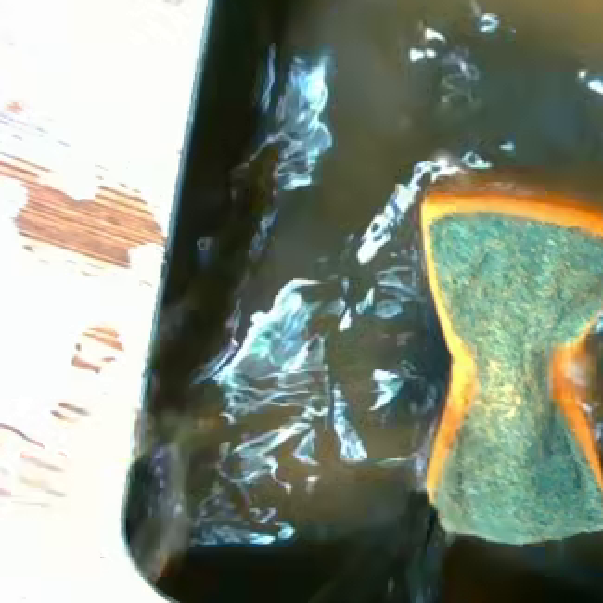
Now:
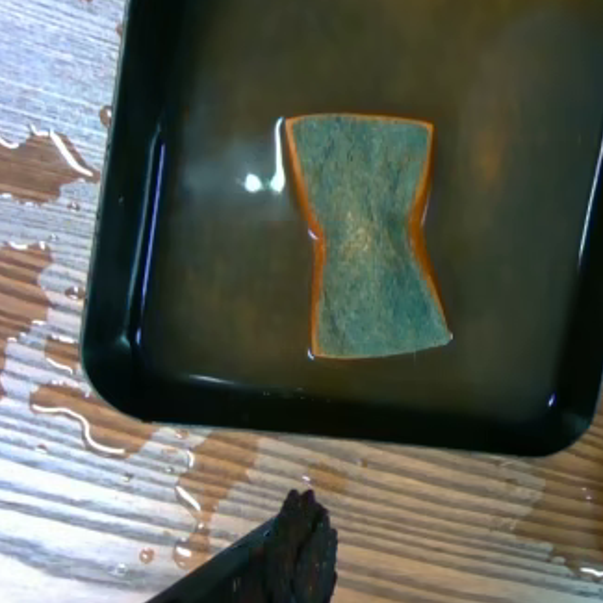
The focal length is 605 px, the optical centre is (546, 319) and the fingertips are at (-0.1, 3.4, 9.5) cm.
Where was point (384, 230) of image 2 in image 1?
[537, 382]
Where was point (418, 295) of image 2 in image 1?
[569, 463]
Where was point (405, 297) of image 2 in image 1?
[553, 469]
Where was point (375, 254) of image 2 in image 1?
[521, 420]
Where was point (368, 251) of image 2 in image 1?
[513, 417]
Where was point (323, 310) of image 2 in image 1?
[450, 464]
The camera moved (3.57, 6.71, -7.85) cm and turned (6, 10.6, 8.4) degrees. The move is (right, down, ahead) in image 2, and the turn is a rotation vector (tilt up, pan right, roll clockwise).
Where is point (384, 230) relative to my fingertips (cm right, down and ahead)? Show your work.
In image 1: (537, 382)
Lens distortion: small
With the camera's turn undone = (537, 382) rotated by (-6, -10.6, -8.4) degrees = (437, 458)
Shift in y = 458 − 230 = 228 px
Pixels from centre = 458 − 319 = 139 px
Depth = (focal length × move down − pixels from centre × move ahead) / shift = (605 × 6.71 − 139 × (-7.85)) / 228 = (4059.55 − (-1091.15)) / 228 = 5150.7 / 228 = 22.6 cm
Right of the camera = (x − centre x) × depth / focal length = (384 − 546) × 22.6 / 605 = -6.1 cm
Down from the camera = (y − centre y) × depth / focal length = (230 − 319) × 22.6 / 605 = -3.3 cm
Offset = (right, down, depth) − fingertips = (-6.1, -3.3, 22.6) − (-0.1, 3.4, 9.5) = (-6.0, -6.7, 13.1) cm
Between the fingers? no
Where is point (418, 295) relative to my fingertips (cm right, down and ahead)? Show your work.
In image 1: (569, 463)
Lens distortion: small
With the camera's turn undone = (569, 463) rotated by (-6, -10.6, -8.4) degrees = (482, 536)
Shift in y = 536 − 295 = 241 px
Pixels from centre = 536 − 319 = 217 px
Depth = (focal length × move down − pixels from centre × move ahead) / shift = (605 × 6.71 − 217 × (-7.85)) / 241 = (4059.55 − (-1703.45)) / 241 = 5763 / 241 = 23.9 cm
Right of the camera = (x − centre x) × depth / focal length = (418 − 546) × 23.9 / 605 = -5.1 cm
Down from the camera = (y − centre y) × depth / focal length = (295 − 319) × 23.9 / 605 = -0.9 cm
Offset = (right, down, depth) − fingertips = (-5.1, -0.9, 23.9) − (-0.1, 3.4, 9.5) = (-5.0, -4.3, 14.4) cm
Between the fingers? no
